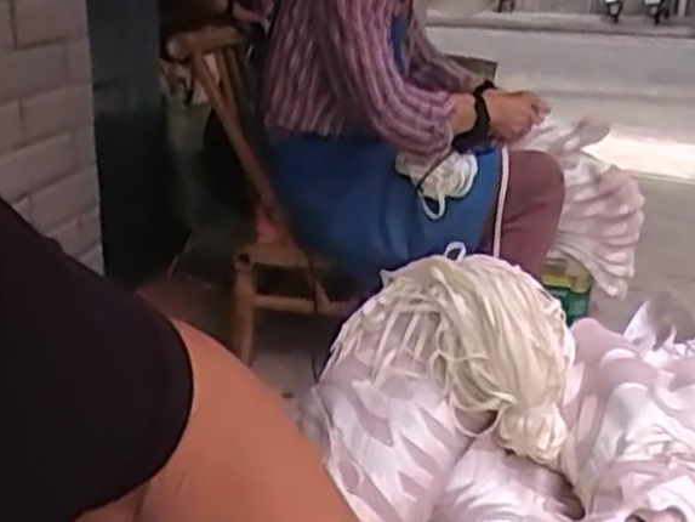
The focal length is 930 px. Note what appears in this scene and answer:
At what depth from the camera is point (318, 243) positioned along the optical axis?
1588mm

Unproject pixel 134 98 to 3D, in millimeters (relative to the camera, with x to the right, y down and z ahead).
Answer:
(-445, -338, 1956)

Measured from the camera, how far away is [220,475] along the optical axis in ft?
1.019

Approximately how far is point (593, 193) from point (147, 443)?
133.5cm

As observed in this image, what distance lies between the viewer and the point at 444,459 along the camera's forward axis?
43.69 inches

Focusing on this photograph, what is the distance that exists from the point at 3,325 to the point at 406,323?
2.998 feet

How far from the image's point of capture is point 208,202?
190.2 cm

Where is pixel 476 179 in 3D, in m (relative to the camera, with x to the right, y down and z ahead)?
(0.210, -0.134, 1.521)

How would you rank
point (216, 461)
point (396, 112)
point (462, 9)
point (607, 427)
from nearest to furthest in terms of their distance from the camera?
1. point (216, 461)
2. point (607, 427)
3. point (396, 112)
4. point (462, 9)

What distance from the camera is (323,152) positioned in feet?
4.872

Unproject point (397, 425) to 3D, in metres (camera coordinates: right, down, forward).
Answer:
(0.060, 0.197, 1.121)

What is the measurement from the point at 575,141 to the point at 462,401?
60.3 centimetres

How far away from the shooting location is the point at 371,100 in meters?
1.396

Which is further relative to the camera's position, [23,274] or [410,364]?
[410,364]

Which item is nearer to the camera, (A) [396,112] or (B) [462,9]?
(A) [396,112]

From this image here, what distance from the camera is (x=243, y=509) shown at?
304 mm

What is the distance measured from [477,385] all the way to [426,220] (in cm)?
40.3

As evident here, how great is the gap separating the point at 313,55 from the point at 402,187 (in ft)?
0.816

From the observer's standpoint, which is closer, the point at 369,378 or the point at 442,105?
the point at 369,378

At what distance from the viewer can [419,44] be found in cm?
167.1

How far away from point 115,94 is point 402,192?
2.551ft

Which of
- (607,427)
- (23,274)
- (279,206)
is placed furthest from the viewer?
(279,206)

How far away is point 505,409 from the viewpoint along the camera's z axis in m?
1.123
